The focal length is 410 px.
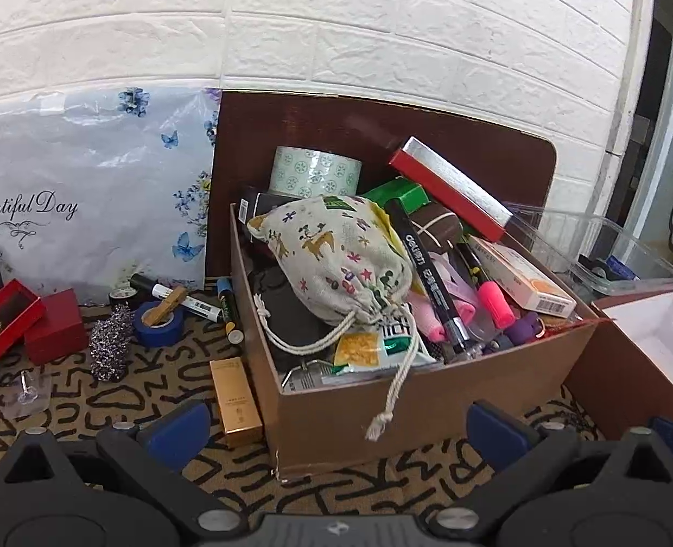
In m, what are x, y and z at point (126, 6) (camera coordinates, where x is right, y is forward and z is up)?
(-0.222, 0.319, 0.290)

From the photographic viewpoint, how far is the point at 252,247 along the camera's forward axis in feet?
1.150

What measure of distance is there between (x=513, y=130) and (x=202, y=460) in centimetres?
54.5

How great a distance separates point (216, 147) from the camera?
40.8 centimetres

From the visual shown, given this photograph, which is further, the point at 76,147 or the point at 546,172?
the point at 546,172

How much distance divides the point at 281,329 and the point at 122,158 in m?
0.268

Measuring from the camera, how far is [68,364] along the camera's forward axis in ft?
1.112

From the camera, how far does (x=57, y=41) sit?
0.306 metres

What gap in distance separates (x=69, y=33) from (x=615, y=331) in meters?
0.663

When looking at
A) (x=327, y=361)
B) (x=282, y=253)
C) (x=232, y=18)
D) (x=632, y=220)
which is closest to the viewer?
(x=327, y=361)

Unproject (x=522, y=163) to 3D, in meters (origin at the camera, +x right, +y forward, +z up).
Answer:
(0.271, 0.534, 0.165)

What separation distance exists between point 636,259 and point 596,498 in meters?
0.706

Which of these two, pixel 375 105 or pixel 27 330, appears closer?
pixel 27 330

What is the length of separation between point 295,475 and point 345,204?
0.711 feet

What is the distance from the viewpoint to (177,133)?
38.4 centimetres

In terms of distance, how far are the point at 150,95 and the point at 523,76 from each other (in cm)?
50.9

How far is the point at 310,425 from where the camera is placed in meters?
0.249

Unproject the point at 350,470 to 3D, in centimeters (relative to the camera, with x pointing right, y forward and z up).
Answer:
(1.1, 30.0, -15.9)

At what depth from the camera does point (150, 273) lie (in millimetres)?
451

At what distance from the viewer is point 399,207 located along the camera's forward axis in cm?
33.4

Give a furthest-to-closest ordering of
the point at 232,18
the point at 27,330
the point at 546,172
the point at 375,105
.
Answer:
1. the point at 546,172
2. the point at 375,105
3. the point at 232,18
4. the point at 27,330

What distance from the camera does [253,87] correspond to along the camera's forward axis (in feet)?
1.371

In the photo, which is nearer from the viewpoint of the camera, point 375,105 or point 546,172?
point 375,105
